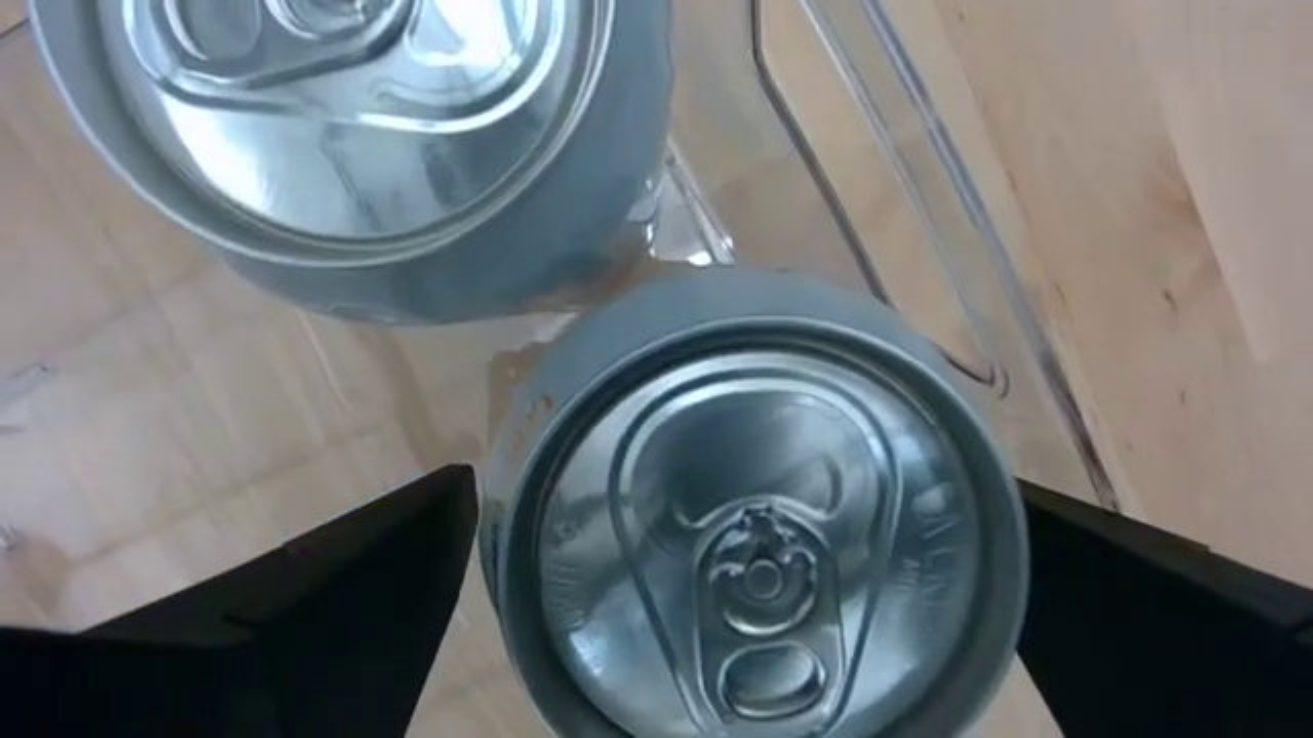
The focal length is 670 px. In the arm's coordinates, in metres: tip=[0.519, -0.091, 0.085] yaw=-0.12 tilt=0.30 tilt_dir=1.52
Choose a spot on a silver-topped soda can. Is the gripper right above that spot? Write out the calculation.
Silver-topped soda can: pixel (760, 538)
Spot straight below the gripper: (727, 484)
Gap right in the picture ≈ 0.001 m
Gap up in the picture ≈ 0.001 m
Picture right, in the arm's axes = (cos(yaw), sin(yaw)) = (cos(-0.12), sin(-0.12)) = (0.993, -0.120)
Picture up, in the arm's axes = (-sin(yaw), cos(yaw)) = (0.120, 0.993)
Move = gap right * picture right + gap up * picture up = 0.001 * (0.993, -0.120) + 0.001 * (0.120, 0.993) = (0.001, 0.001) m
Goal = tip + move = (0.519, -0.091) + (0.001, 0.001) = (0.520, -0.090) m
Length of the move = sqrt(0.001^2 + 0.001^2) = 0.001 m
Lined up (within 0.02 m)? 0.001 < 0.02, so yes
